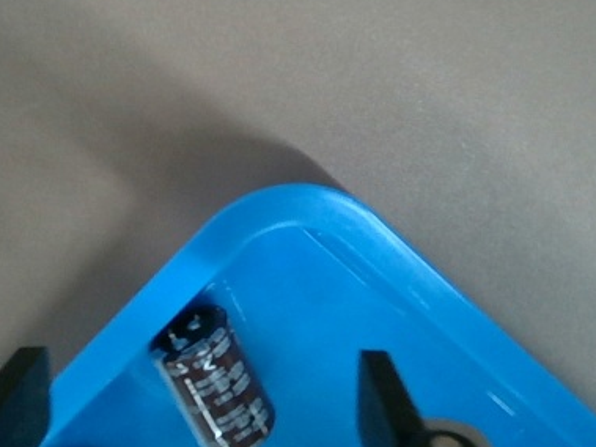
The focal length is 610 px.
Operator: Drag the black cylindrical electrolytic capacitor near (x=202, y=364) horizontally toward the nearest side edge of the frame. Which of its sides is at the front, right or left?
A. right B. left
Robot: B
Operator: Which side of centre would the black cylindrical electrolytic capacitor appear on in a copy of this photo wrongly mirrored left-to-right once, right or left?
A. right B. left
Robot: A
